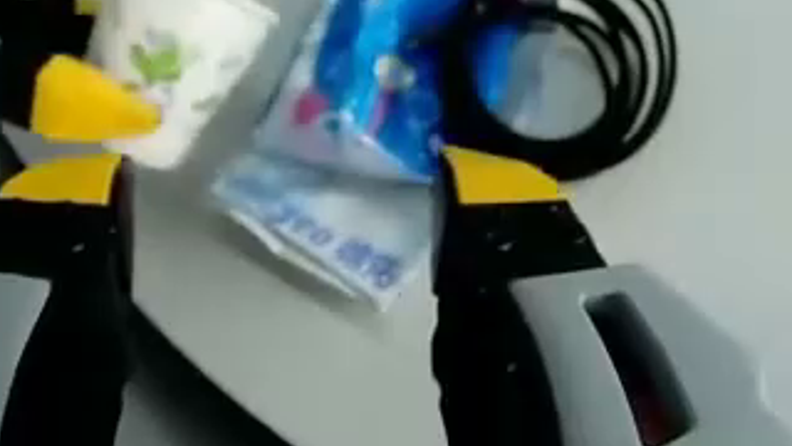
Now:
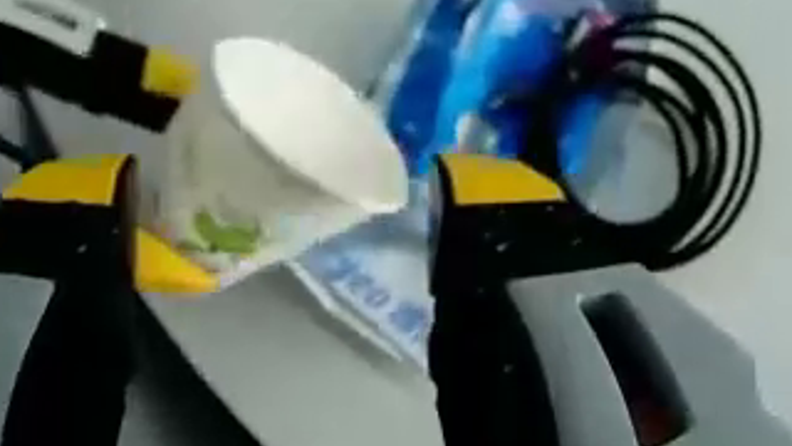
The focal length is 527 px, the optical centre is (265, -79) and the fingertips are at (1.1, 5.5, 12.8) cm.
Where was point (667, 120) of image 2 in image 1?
[584, 43]
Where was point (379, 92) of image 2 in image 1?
[305, 52]
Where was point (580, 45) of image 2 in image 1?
out of view
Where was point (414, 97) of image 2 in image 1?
[334, 49]
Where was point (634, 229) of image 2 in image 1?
[559, 144]
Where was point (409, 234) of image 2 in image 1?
[350, 177]
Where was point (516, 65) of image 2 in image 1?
[426, 10]
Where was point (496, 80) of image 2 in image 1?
[408, 25]
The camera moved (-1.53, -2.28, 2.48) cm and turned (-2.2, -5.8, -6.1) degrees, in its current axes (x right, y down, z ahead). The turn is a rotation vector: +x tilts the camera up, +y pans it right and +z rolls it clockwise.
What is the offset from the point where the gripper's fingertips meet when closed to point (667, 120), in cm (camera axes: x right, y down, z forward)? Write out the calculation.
Same point in image 1: (584, 43)
Lens distortion: too large to triangulate
Estimated depth ≈ 16.6 cm
Right of the camera ≈ 17.3 cm
Down from the camera ≈ 8.6 cm
Offset = (right, down, depth) - fingertips = (17.3, 8.6, 16.6) - (1.1, 5.5, 12.8) = (16.2, 3.1, 3.8) cm
Is that point where the fingertips would close? no
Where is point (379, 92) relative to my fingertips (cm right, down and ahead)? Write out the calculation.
Same point in image 1: (305, 52)
Lens distortion: too large to triangulate
Estimated depth ≈ 24.5 cm
Right of the camera ≈ 5.6 cm
Down from the camera ≈ 8.4 cm
Offset = (right, down, depth) - fingertips = (5.6, 8.4, 24.5) - (1.1, 5.5, 12.8) = (4.5, 2.9, 11.7) cm
Is that point where the fingertips would close? no
